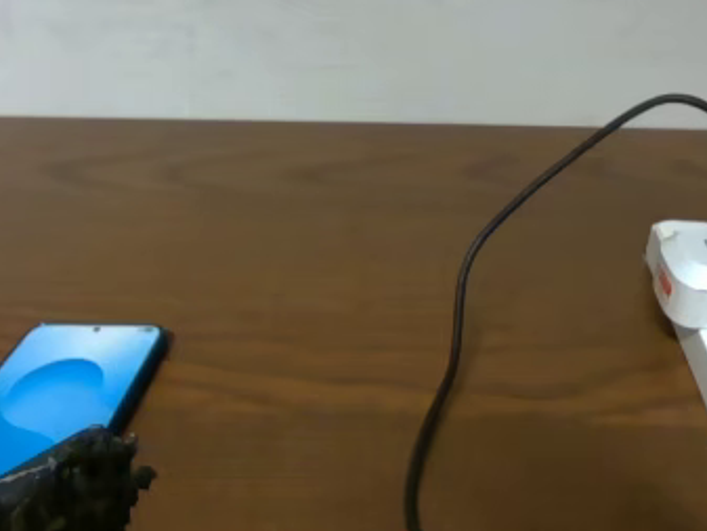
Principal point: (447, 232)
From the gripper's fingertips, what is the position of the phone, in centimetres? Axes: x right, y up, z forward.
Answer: (-18.1, -3.7, 22.9)
